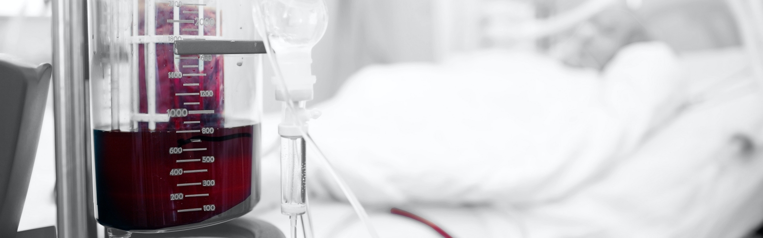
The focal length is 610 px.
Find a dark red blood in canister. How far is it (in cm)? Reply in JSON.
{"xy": [156, 184], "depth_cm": 50.1}
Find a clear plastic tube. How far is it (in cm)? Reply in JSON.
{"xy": [292, 176], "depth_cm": 49.9}
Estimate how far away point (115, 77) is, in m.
0.510
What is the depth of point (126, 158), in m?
0.502
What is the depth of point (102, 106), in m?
0.520
